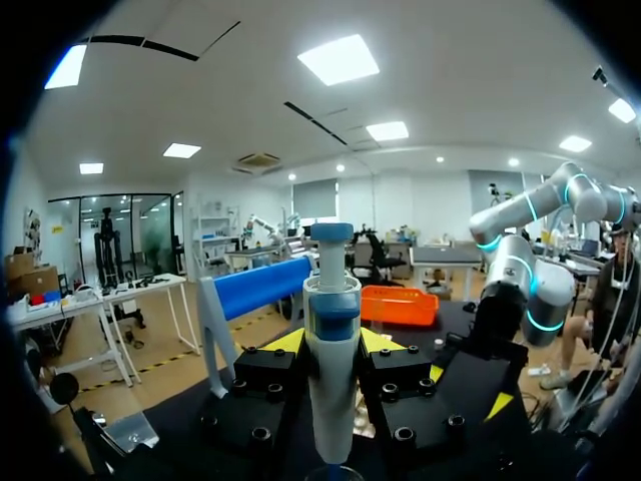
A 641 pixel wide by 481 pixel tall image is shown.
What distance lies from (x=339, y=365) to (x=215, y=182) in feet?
17.77

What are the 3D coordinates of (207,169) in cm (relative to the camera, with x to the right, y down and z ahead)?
(-285.0, -187.6, 405.1)

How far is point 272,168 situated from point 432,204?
4014mm

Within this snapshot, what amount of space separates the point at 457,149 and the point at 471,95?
1811 mm

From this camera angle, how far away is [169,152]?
8.444 feet

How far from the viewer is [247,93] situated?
1.74 meters

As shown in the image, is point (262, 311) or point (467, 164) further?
point (467, 164)

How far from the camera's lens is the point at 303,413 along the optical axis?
0.32 m

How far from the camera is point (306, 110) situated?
2321 millimetres

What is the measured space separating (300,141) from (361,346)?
3.84 meters

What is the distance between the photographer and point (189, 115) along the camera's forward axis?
1.83 m

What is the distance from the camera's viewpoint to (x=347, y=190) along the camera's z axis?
5643 millimetres

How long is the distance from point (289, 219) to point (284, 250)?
91.4cm

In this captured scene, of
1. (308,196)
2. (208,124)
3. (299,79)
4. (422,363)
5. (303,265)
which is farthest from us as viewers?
(308,196)

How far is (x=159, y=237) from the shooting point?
4.31 m

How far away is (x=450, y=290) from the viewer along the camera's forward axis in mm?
2229

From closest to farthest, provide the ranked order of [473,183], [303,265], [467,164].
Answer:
[303,265], [467,164], [473,183]

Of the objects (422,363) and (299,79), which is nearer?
(422,363)

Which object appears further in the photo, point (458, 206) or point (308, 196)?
point (308, 196)

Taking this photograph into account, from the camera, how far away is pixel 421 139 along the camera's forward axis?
3222 mm

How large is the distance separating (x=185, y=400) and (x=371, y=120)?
3.36m

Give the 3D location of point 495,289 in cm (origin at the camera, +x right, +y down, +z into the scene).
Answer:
(21.2, 4.9, 21.3)

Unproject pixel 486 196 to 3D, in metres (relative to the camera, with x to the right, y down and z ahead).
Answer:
(3.912, -1.374, 4.222)
